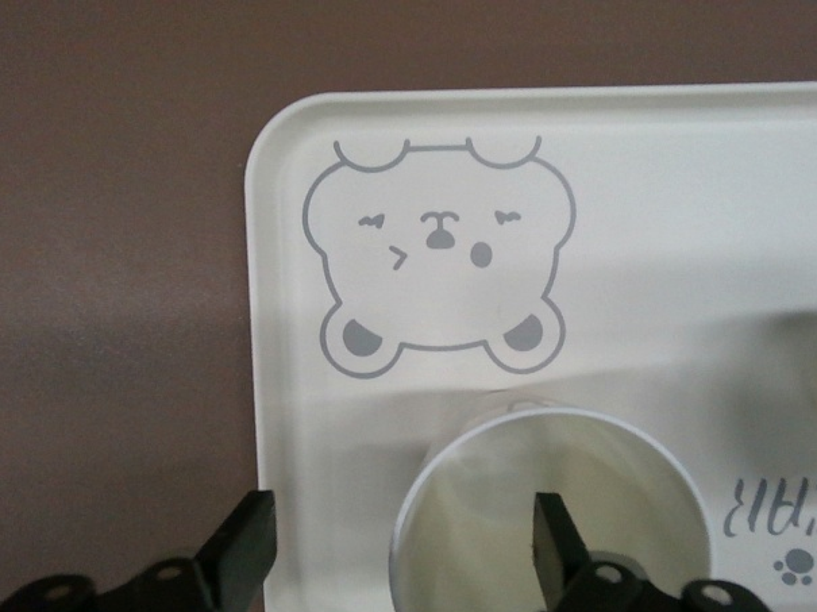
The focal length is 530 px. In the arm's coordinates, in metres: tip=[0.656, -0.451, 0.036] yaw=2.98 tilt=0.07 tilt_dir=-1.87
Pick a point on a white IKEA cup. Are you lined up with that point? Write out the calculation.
White IKEA cup: pixel (463, 580)
Spot straight below the gripper: (403, 528)
Error right in the picture ≈ 0.019 m
Error up in the picture ≈ -0.017 m
Picture right, in the arm's axes = (cos(yaw), sin(yaw)) = (cos(2.98), sin(2.98)) = (-0.987, 0.161)
Picture up, in the arm's axes = (-sin(yaw), cos(yaw)) = (-0.161, -0.987)
Move = error right × picture right + error up × picture up = 0.019 × (-0.987, 0.161) + (-0.017) × (-0.161, -0.987) = (-0.016, 0.020) m
New position = tip + move = (0.656, -0.451) + (-0.016, 0.020) = (0.640, -0.431) m
Length of the move = √((-0.016)² + 0.020²) = 0.026 m
Lined up (within 0.02 m)? 0.026 ≥ 0.02, so no
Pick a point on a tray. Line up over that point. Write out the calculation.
Tray: pixel (640, 256)
Spot straight below the gripper: (403, 528)
Error right in the picture ≈ 0.091 m
Error up in the picture ≈ 0.089 m
Picture right, in the arm's axes = (cos(yaw), sin(yaw)) = (cos(2.98), sin(2.98)) = (-0.987, 0.161)
Picture up, in the arm's axes = (-sin(yaw), cos(yaw)) = (-0.161, -0.987)
Move = error right × picture right + error up × picture up = 0.091 × (-0.987, 0.161) + 0.089 × (-0.161, -0.987) = (-0.104, -0.073) m
New position = tip + move = (0.656, -0.451) + (-0.104, -0.073) = (0.552, -0.524) m
Length of the move = √((-0.104)² + (-0.073)²) = 0.127 m
Lined up already (within 0.02 m)? 0.127 ≥ 0.02, so no
